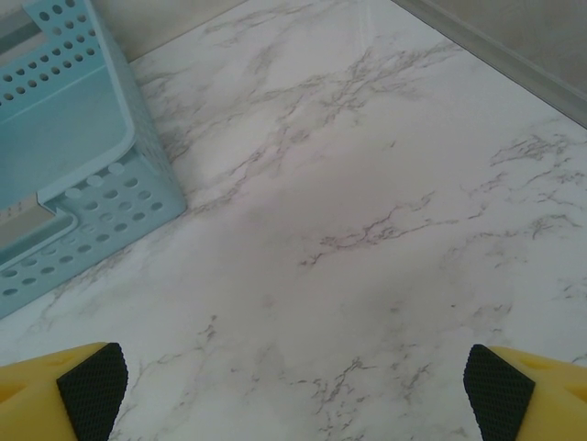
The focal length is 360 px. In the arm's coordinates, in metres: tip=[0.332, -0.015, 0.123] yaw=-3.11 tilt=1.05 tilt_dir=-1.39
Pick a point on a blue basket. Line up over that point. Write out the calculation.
Blue basket: at (88, 184)
Going straight down, the gripper lands at: (353, 409)
Gap right in the image ≈ -0.134 m
Gap up in the image ≈ 0.113 m
Image right, in the arm's axes = (cos(yaw), sin(yaw)) = (cos(-3.11), sin(-3.11)) = (-1.000, -0.032)
Image up, in the arm's axes = (-sin(yaw), cos(yaw)) = (0.032, -1.000)
Move = gap right · image right + gap up · image up = -0.134 · (-1.000, -0.032) + 0.113 · (0.032, -1.000) = (0.138, -0.109) m
New position = tip + move = (0.332, -0.015) + (0.138, -0.109) = (0.470, -0.124) m
Length of the move = √(0.138² + (-0.109)²) = 0.176 m
Already lined up (within 0.02 m)? 0.176 ≥ 0.02, so no
